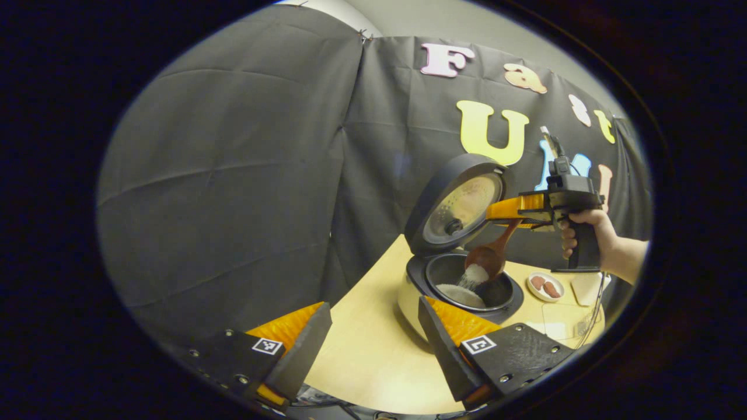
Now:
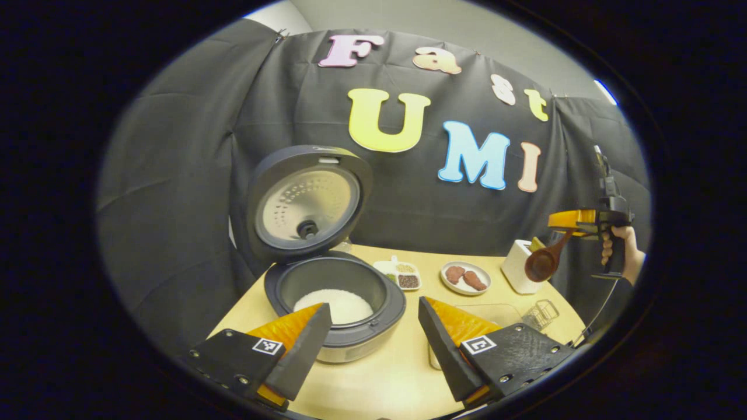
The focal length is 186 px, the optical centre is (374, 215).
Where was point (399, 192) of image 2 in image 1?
hidden
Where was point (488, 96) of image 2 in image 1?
[571, 117]
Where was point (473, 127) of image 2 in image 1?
[562, 147]
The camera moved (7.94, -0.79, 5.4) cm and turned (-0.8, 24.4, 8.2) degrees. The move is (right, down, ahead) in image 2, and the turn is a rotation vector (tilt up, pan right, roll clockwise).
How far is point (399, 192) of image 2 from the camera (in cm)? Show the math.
Same point in image 1: hidden, so can't triangulate
Depth by eye ≈ 63.8 cm
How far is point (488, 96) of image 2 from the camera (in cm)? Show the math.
Same point in image 1: (571, 117)
Lens distortion: too large to triangulate
Depth by eye ≈ 48.3 cm
